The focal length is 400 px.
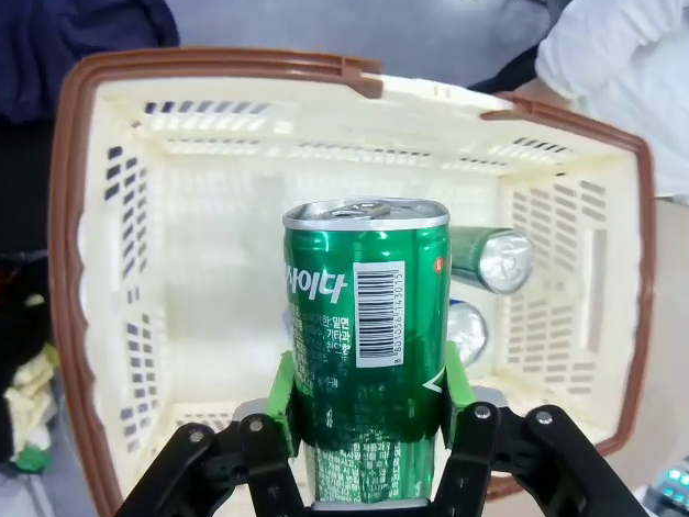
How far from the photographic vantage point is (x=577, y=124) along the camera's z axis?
8.71 inches

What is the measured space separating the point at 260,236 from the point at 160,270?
0.099 m

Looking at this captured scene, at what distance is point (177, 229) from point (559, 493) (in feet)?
1.151

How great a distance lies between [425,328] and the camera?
0.111 metres

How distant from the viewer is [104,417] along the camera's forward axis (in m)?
0.167

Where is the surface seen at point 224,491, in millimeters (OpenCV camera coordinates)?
(-36, 69, 101)

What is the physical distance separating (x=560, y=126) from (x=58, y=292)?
295 millimetres

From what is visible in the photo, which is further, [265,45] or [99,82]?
[265,45]

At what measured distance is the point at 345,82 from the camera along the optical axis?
0.182 metres

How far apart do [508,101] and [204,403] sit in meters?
0.362

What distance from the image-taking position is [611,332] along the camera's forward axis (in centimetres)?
27.4

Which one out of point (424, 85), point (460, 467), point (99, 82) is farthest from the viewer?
point (424, 85)

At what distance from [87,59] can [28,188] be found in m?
0.889

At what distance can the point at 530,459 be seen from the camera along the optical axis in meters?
0.095

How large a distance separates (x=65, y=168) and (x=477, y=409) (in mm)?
190

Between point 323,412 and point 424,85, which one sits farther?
point 424,85

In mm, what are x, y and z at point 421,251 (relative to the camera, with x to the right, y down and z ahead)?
(21, -2, 107)

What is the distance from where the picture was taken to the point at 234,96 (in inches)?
7.72

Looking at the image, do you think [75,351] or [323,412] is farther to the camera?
[75,351]

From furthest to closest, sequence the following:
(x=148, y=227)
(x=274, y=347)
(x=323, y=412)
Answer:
(x=274, y=347) → (x=148, y=227) → (x=323, y=412)

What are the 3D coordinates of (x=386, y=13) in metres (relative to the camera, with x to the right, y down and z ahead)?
(0.140, -0.833, 1.175)

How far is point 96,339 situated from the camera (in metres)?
0.171

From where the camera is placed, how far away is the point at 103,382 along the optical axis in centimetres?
17.4
